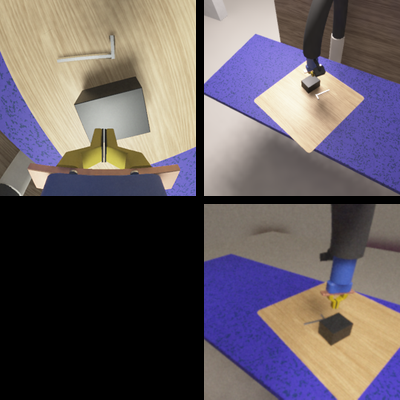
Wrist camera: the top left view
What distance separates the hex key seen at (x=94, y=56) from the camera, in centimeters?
19.4 centimeters.
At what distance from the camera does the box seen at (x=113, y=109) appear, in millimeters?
170 millimeters.
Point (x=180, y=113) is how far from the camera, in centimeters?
22.0 centimeters.
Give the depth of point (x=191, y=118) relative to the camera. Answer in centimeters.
22.1 centimeters.
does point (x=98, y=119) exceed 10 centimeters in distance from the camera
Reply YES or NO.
YES.
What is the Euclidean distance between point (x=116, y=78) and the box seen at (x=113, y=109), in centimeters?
5.8 centimeters.
